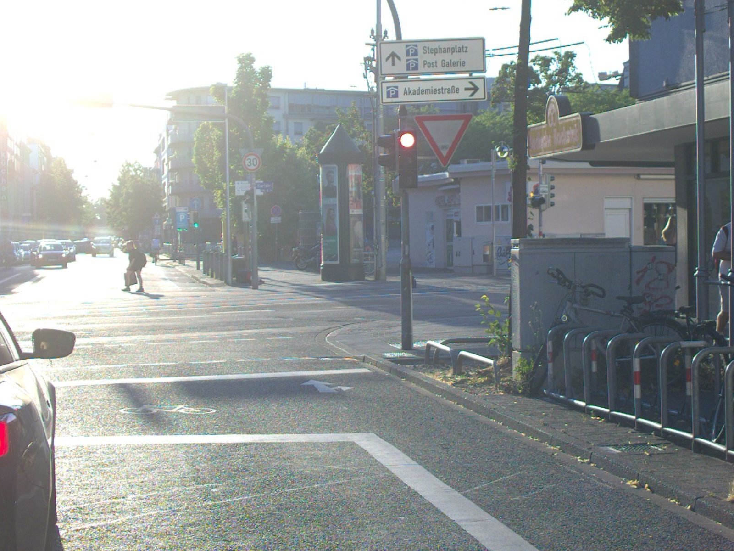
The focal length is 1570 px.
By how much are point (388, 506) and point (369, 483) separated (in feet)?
2.78

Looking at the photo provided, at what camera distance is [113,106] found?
4756cm

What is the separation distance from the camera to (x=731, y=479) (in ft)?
32.7

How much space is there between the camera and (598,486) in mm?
10208

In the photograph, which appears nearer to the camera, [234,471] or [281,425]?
[234,471]

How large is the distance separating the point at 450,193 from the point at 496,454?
56.3m

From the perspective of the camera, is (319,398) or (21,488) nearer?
(21,488)

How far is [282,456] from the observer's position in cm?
1151

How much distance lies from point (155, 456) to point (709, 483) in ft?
13.2

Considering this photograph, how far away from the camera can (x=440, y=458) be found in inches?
450

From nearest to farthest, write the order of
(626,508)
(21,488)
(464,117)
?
(21,488), (626,508), (464,117)

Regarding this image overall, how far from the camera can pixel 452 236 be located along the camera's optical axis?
67.5m

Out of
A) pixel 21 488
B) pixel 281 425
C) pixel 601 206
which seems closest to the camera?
pixel 21 488

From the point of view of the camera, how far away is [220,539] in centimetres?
817

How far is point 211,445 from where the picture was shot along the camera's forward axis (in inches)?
475

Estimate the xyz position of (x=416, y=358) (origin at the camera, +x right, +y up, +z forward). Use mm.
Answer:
(636, -1055, 20108)

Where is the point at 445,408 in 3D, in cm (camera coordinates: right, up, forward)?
(74, -125, 1488)

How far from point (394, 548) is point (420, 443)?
4079 millimetres

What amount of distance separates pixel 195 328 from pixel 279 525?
1968cm

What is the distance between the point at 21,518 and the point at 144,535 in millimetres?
3510

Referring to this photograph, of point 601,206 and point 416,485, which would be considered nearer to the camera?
point 416,485

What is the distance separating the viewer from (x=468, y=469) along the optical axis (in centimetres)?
1083

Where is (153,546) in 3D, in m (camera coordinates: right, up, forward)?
(-1.10, -1.39, 8.10)
